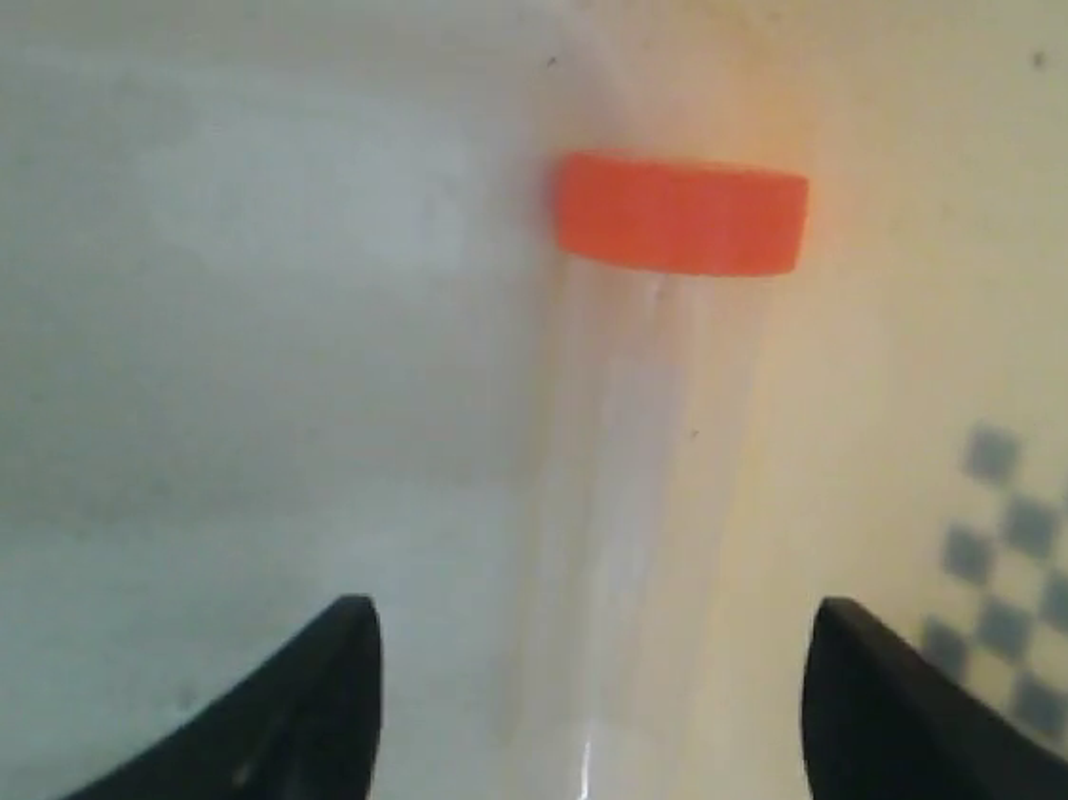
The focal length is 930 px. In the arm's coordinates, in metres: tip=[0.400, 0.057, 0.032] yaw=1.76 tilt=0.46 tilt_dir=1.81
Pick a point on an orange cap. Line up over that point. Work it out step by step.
Orange cap: pixel (635, 213)
Where the gripper would land: (497, 542)
Gap right in the image ≈ 0.012 m
Gap up in the image ≈ 0.055 m
Image right, in the arm's axes = (cos(yaw), sin(yaw)) = (cos(1.76), sin(1.76)) = (-0.188, 0.982)
Image up, in the arm's axes = (-sin(yaw), cos(yaw)) = (-0.982, -0.188)
Move = gap right · image right + gap up · image up = 0.012 · (-0.188, 0.982) + 0.055 · (-0.982, -0.188) = (-0.056, 0.001) m
Target = tip + move = (0.400, 0.057) + (-0.056, 0.001) = (0.344, 0.058) m
Distance to move = √((-0.056)² + 0.001²) = 0.056 m
Lined up before the move (within 0.02 m)? 0.056 ≥ 0.02, so no
